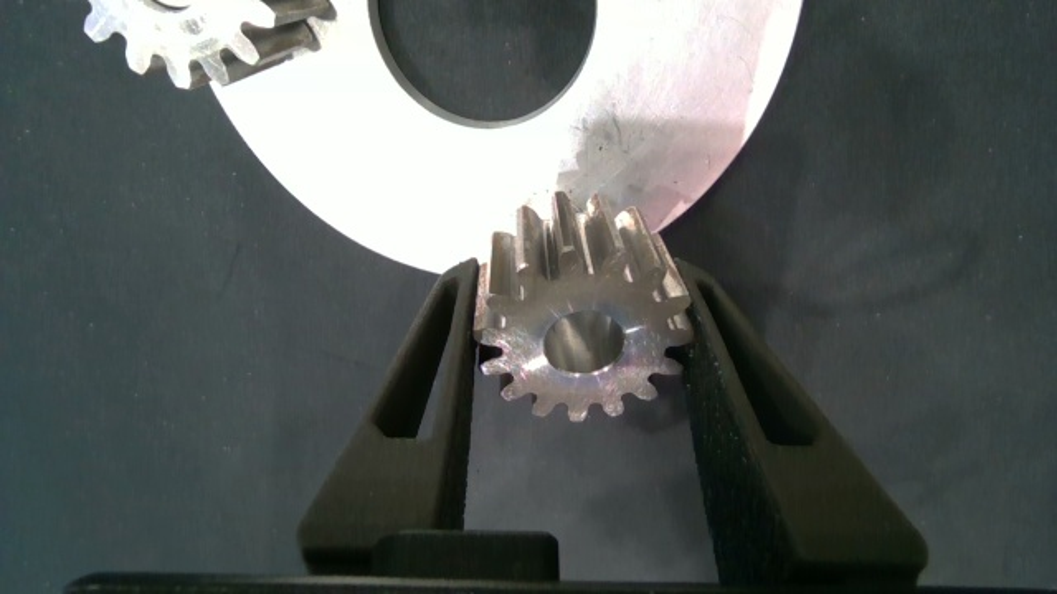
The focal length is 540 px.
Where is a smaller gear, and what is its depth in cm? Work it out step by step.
Position in the image: (582, 330)
Opposite edges: (573, 420), (597, 198)
Apparent size = sqrt((597 - 573)^2 + (420 - 198)^2) = 223 px
Real size ≈ 4.8 cm
Depth = focal length * real size / apparent size = 540 * 4.8 / 223 = 11.6 cm
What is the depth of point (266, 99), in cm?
13.2
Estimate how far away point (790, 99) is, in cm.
13.0
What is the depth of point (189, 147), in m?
0.144
